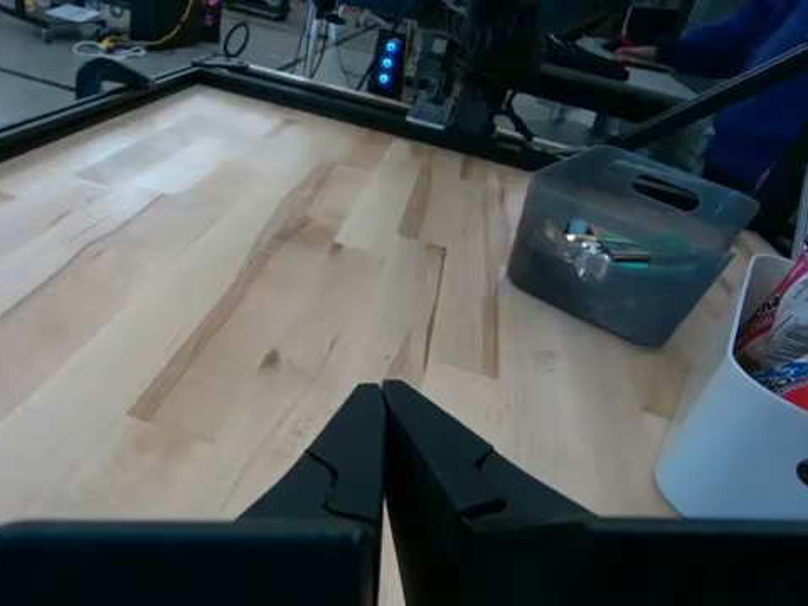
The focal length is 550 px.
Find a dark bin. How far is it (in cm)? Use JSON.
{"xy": [628, 276], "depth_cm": 36.4}
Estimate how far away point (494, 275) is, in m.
0.430
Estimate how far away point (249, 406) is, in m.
0.270
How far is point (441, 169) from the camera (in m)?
0.620
